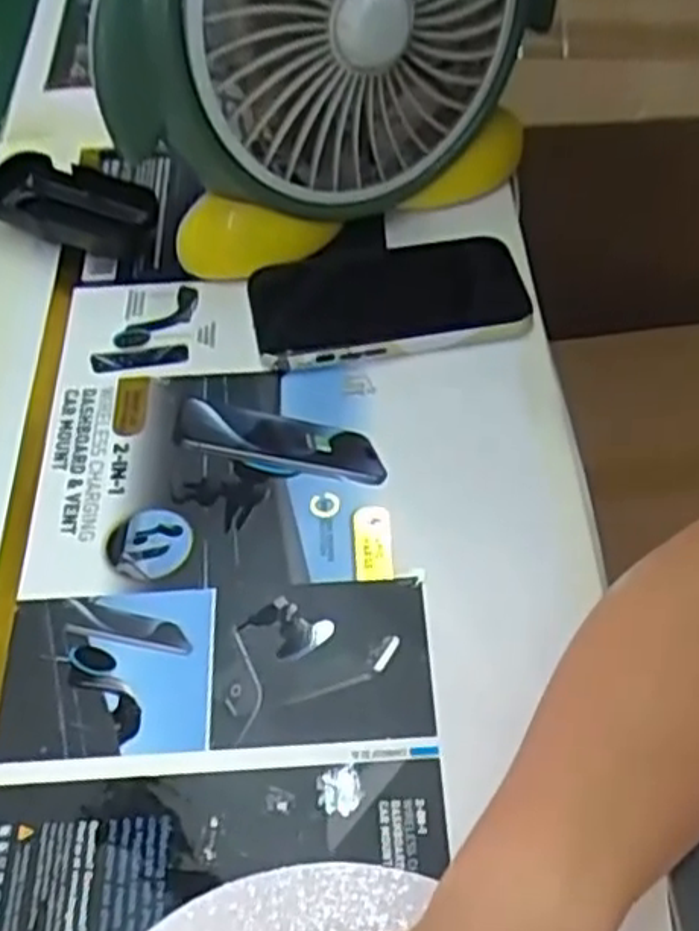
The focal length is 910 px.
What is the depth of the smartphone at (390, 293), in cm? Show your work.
Edge pixels: (251, 318), (524, 281)
Real span parallel to the image plane ≈ 15.5 cm
Span in the image = √((524 - 251)² + (318 - 281)²) = 275 px
Depth = focal length × real span / span in the image = 910 × 15.5 / 275 = 51.3 cm
